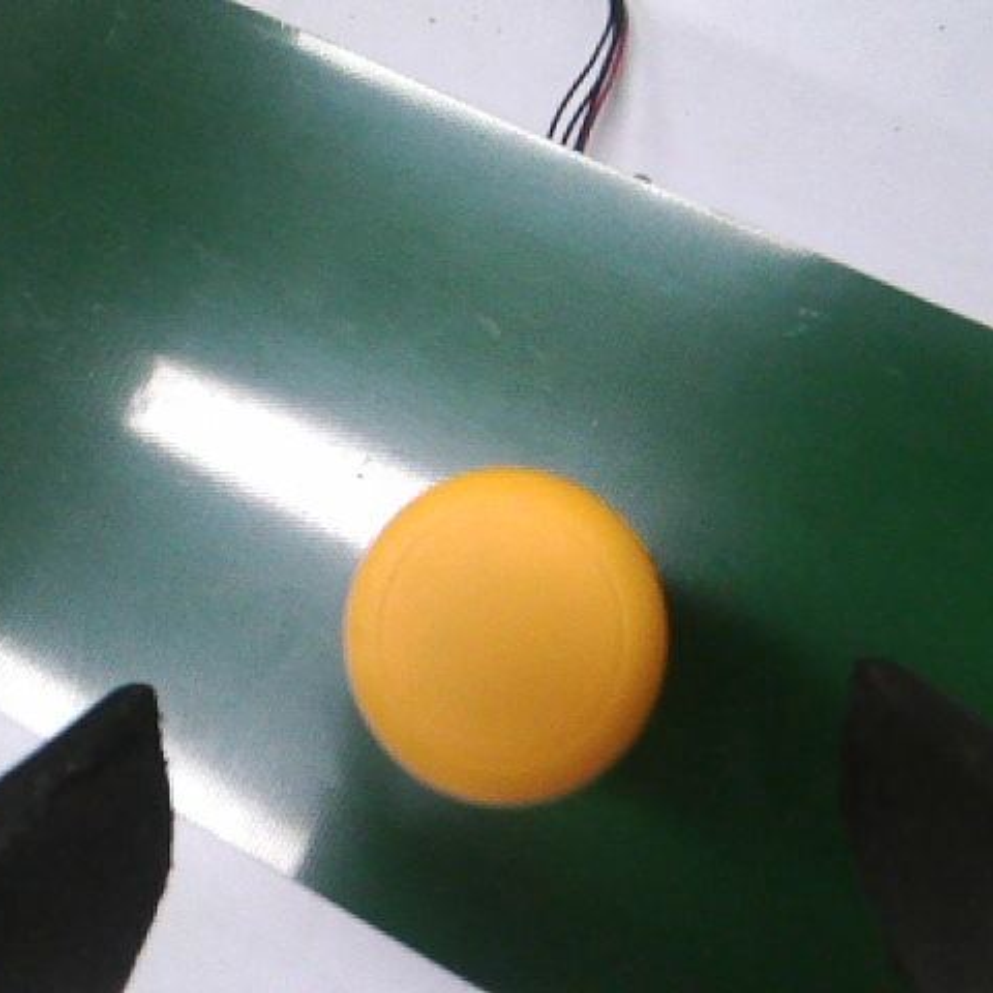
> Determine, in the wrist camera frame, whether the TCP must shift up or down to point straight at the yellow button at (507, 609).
Up.
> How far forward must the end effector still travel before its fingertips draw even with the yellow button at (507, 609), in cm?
Approx. 1.3 centimeters.
